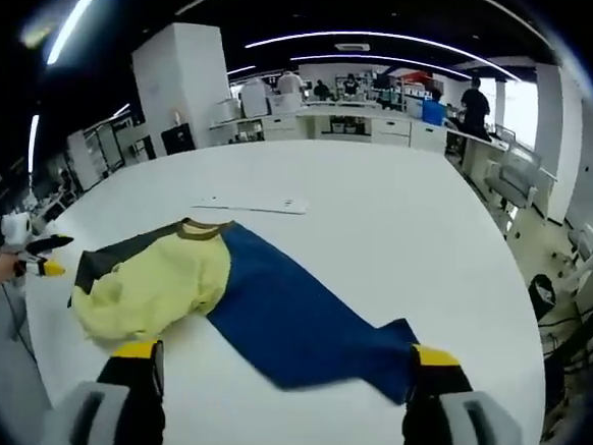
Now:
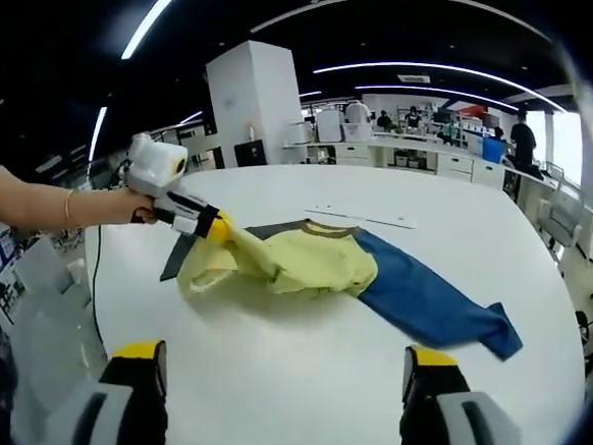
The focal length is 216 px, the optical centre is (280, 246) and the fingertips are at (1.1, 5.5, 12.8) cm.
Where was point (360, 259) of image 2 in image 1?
[215, 268]
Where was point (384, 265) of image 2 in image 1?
[241, 274]
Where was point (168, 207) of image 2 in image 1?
[23, 258]
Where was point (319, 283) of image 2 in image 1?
[160, 308]
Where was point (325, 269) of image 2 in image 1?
[174, 289]
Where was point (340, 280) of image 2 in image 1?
[184, 304]
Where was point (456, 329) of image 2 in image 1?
[329, 364]
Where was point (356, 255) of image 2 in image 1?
[214, 262]
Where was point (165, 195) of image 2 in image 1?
[23, 249]
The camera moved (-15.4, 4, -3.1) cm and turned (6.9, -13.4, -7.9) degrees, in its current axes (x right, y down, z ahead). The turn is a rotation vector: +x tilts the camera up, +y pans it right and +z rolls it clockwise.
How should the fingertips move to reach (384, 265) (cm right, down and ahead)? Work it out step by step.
Same point in image 1: (241, 274)
Lens distortion: too large to triangulate
Estimated depth ≈ 32.1 cm
Right of the camera ≈ 16.9 cm
Down from the camera ≈ 3.1 cm
From the fingertips = (right, down, depth) - fingertips = (16.9, 3.1, 32.1) - (1.1, 5.5, 12.8) = (15.8, -2.4, 19.3) cm
If I closed now, would that point be between the fingertips? no
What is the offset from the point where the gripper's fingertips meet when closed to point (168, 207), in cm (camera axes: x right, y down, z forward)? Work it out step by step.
Same point in image 1: (23, 258)
Lens distortion: too large to triangulate
Estimated depth ≈ 24.9 cm
Right of the camera ≈ -14.6 cm
Down from the camera ≈ -5.1 cm
From the fingertips = (right, down, depth) - fingertips = (-14.6, -5.1, 24.9) - (1.1, 5.5, 12.8) = (-15.7, -10.6, 12.1) cm
If I closed now, would that point be between the fingertips? no
